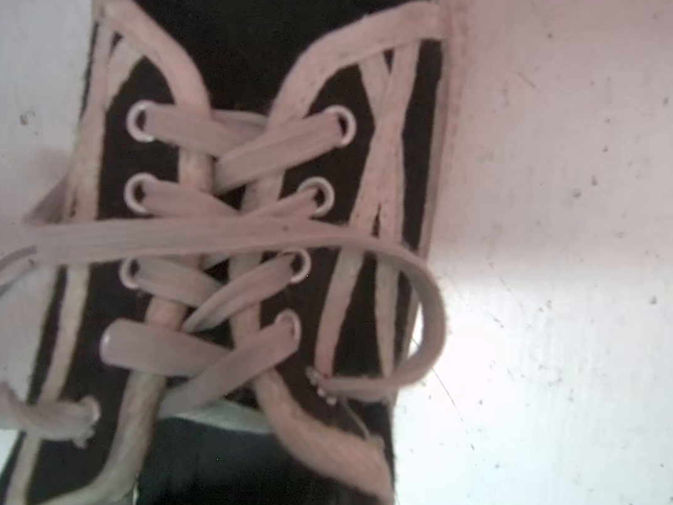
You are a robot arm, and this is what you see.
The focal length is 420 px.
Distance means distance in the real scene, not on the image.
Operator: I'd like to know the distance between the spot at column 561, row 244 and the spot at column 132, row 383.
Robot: Roughly 13.2 centimeters.
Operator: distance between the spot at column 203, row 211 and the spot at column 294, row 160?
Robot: Roughly 2.2 centimeters.
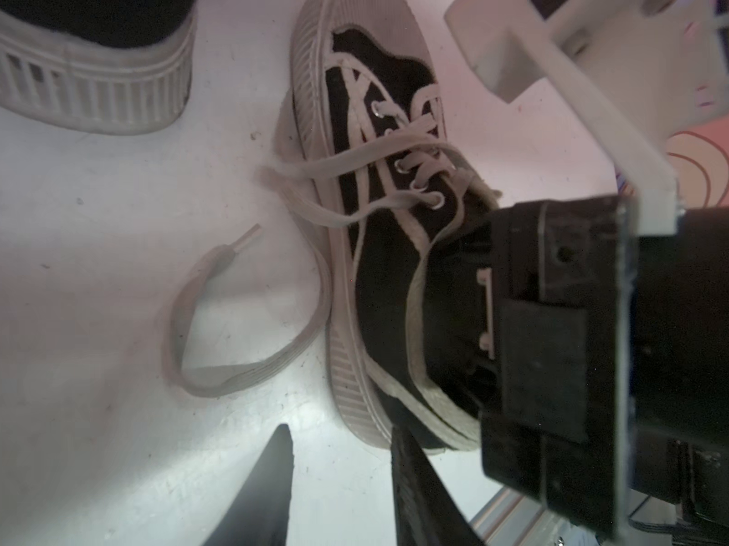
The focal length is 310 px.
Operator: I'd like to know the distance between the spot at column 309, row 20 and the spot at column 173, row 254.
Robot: Roughly 13.4 centimeters.
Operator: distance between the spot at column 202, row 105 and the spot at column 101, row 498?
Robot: Roughly 15.6 centimeters.
